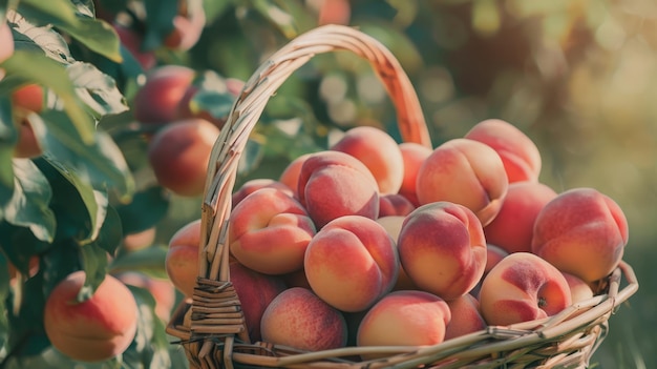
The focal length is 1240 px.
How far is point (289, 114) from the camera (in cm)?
130.8
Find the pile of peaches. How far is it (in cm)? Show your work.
Location: (409, 242)
Edge pixels: (167, 261), (627, 223)
Size in the image = √((627 − 167)² + (261 − 223)²) = 462 px
Real size ≈ 36.8 cm
Depth = focal length × real size / size in the image = 1240 × 36.8 / 462 = 98.8 cm
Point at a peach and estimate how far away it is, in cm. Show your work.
Location: (443, 248)
Edge pixels: (427, 204), (459, 295)
Size in the image = √((459 − 427)² + (295 − 204)²) = 96 px
Real size ≈ 7.4 cm
Depth = focal length × real size / size in the image = 1240 × 7.4 / 96 = 95.6 cm
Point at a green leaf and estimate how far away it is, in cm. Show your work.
Location: (85, 156)
Edge pixels: (35, 118), (133, 189)
Size in the image = √((133 − 35)² + (189 − 118)²) = 121 px
Real size ≈ 8.7 cm
Depth = focal length × real size / size in the image = 1240 × 8.7 / 121 = 89.2 cm
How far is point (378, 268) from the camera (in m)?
0.942
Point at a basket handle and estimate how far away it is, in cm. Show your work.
Location: (255, 107)
Edge pixels: (198, 271), (379, 42)
Size in the image = √((379 − 198)² + (271 − 42)²) = 292 px
Real size ≈ 23.3 cm
Depth = focal length × real size / size in the image = 1240 × 23.3 / 292 = 98.9 cm
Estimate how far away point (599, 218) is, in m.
1.024
